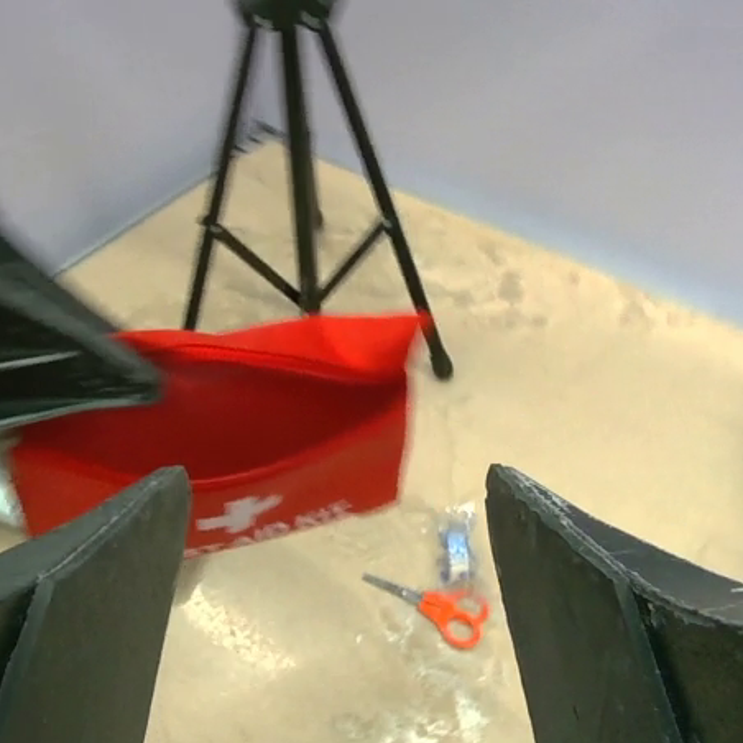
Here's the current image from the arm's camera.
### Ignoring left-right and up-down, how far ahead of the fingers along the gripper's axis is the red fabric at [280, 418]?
~81 millimeters

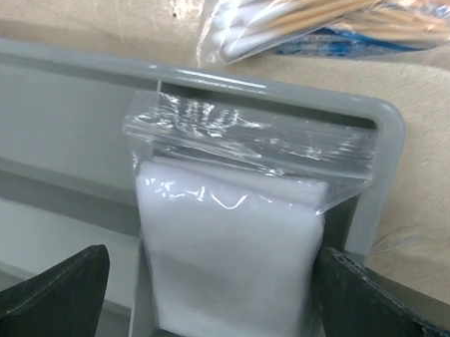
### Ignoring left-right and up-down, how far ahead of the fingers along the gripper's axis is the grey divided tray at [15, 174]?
~75 millimeters

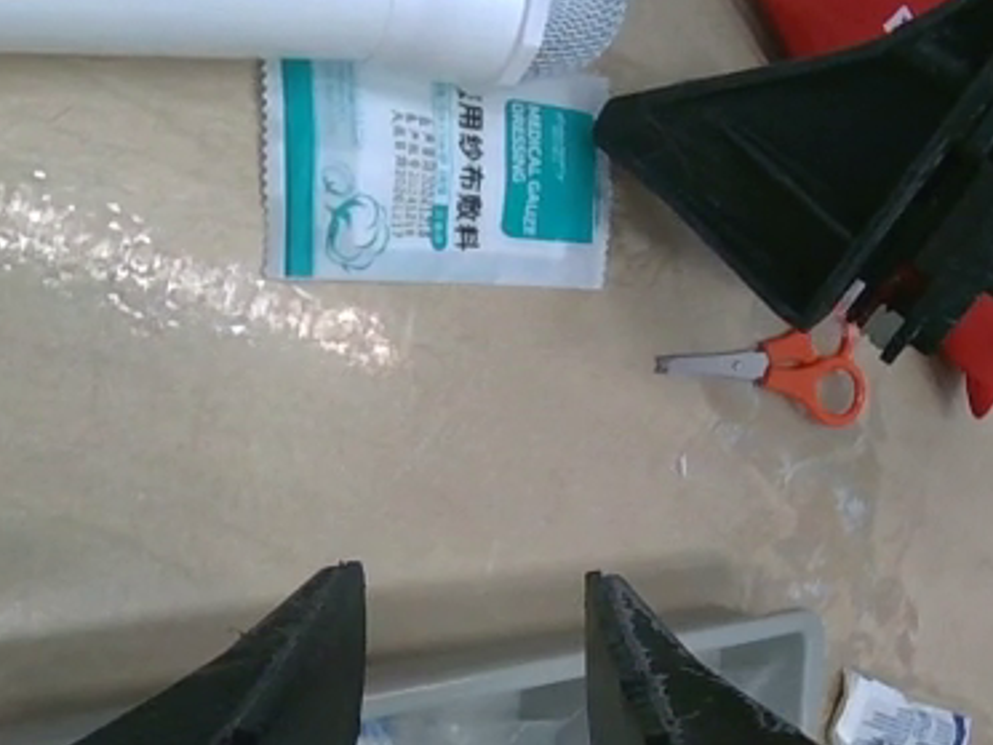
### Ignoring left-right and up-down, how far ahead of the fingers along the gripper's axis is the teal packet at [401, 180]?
~130 millimeters

